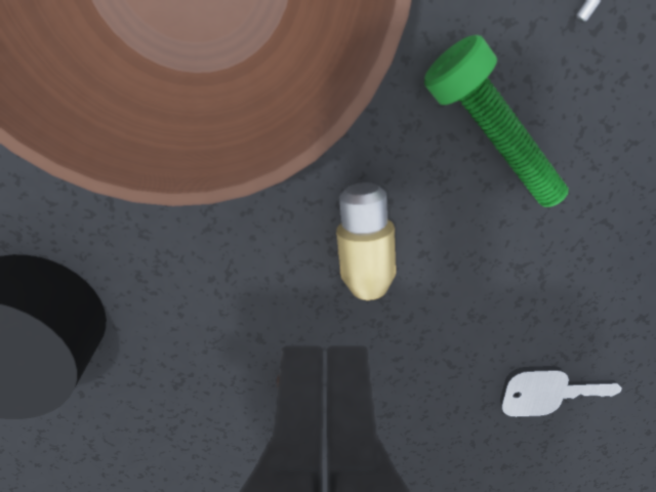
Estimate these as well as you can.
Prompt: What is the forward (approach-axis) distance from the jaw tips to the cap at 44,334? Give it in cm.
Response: 4.2 cm

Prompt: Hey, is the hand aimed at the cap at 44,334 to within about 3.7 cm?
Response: no

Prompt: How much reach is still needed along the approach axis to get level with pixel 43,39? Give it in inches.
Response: 2.2 in

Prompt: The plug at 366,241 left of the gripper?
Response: no

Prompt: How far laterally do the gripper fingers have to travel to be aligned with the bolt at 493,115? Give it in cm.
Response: right by 4.9 cm

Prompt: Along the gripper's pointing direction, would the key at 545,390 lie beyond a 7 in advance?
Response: no

